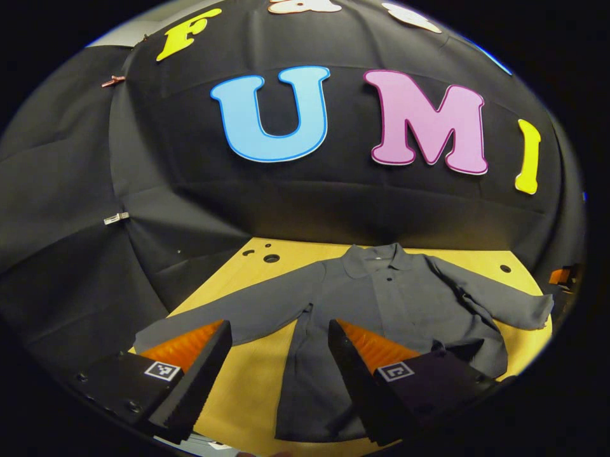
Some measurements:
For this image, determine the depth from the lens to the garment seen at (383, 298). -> 43.3 cm
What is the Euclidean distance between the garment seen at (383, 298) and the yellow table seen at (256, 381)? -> 34.1 cm
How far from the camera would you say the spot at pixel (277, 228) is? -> 69.0 cm
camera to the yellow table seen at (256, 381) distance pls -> 24.2 cm
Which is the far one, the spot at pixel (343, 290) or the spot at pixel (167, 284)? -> the spot at pixel (167, 284)
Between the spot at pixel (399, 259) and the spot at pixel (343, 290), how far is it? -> 21.6 cm
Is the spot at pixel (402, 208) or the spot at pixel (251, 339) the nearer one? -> the spot at pixel (251, 339)
